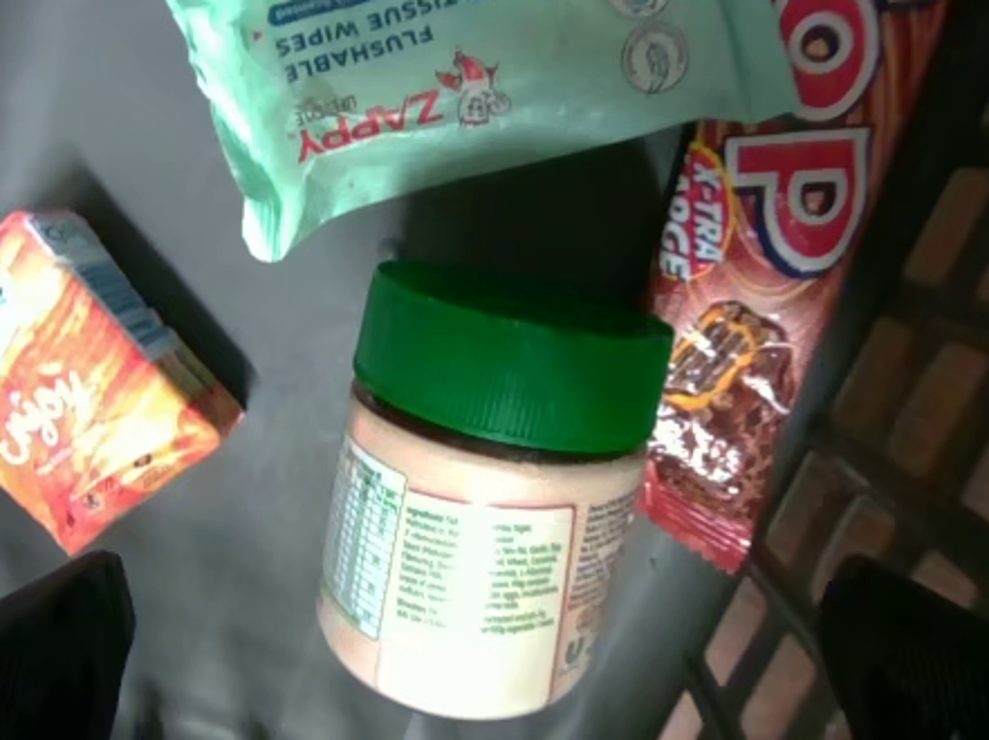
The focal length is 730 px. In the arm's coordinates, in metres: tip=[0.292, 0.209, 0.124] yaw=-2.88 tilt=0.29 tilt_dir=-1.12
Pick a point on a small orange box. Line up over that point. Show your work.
Small orange box: pixel (32, 355)
Going straight down, the gripper lands at: (475, 490)
Gap right in the image ≈ -0.108 m
Gap up in the image ≈ 0.014 m
Image right, in the arm's axes = (cos(yaw), sin(yaw)) = (cos(-2.88), sin(-2.88)) = (-0.966, -0.259)
Image up, in the arm's axes = (-sin(yaw), cos(yaw)) = (0.259, -0.966)
Move = gap right × image right + gap up × image up = -0.108 × (-0.966, -0.259) + 0.014 × (0.259, -0.966) = (0.108, 0.014) m
Goal = tip + move = (0.292, 0.209) + (0.108, 0.014) = (0.400, 0.223) m
Distance to move = √(0.108² + 0.014²) = 0.109 m
Lined up before moving (within 0.02 m)? 0.109 ≥ 0.02, so no
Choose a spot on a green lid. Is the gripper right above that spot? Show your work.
Green lid: pixel (525, 368)
Going straight down, the gripper lands at: (475, 490)
Gap right in the image ≈ 0.008 m
Gap up in the image ≈ 0.022 m
Image right, in the arm's axes = (cos(yaw), sin(yaw)) = (cos(-2.88), sin(-2.88)) = (-0.966, -0.259)
Image up, in the arm's axes = (-sin(yaw), cos(yaw)) = (0.259, -0.966)
Move = gap right × image right + gap up × image up = 0.008 × (-0.966, -0.259) + 0.022 × (0.259, -0.966) = (-0.002, -0.023) m
Goal = tip + move = (0.292, 0.209) + (-0.002, -0.023) = (0.290, 0.186) m
Distance to move = √((-0.002)² + (-0.023)²) = 0.023 m
Lined up (within 0.02 m)? 0.023 ≥ 0.02, so no
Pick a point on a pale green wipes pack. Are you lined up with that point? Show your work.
Pale green wipes pack: pixel (416, 59)
Going straight down, the gripper lands at: (475, 490)
Gap right in the image ≈ -0.016 m
Gap up in the image ≈ 0.081 m
Image right, in the arm's axes = (cos(yaw), sin(yaw)) = (cos(-2.88), sin(-2.88)) = (-0.966, -0.259)
Image up, in the arm's axes = (-sin(yaw), cos(yaw)) = (0.259, -0.966)
Move = gap right × image right + gap up × image up = -0.016 × (-0.966, -0.259) + 0.081 × (0.259, -0.966) = (0.036, -0.074) m
Goal = tip + move = (0.292, 0.209) + (0.036, -0.074) = (0.328, 0.135) m
Distance to move = √(0.036² + (-0.074)²) = 0.082 m
Lined up (within 0.02 m)? 0.082 ≥ 0.02, so no
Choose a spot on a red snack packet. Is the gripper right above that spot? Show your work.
Red snack packet: pixel (781, 178)
Going straight down, the gripper lands at: (475, 490)
Gap right in the image ≈ 0.066 m
Gap up in the image ≈ 0.057 m
Image right, in the arm's axes = (cos(yaw), sin(yaw)) = (cos(-2.88), sin(-2.88)) = (-0.966, -0.259)
Image up, in the arm's axes = (-sin(yaw), cos(yaw)) = (0.259, -0.966)
Move = gap right × image right + gap up × image up = 0.066 × (-0.966, -0.259) + 0.057 × (0.259, -0.966) = (-0.049, -0.072) m
Goal = tip + move = (0.292, 0.209) + (-0.049, -0.072) = (0.243, 0.137) m
Distance to move = √((-0.049)² + (-0.072)²) = 0.087 m
Lined up (within 0.02 m)? 0.087 ≥ 0.02, so no
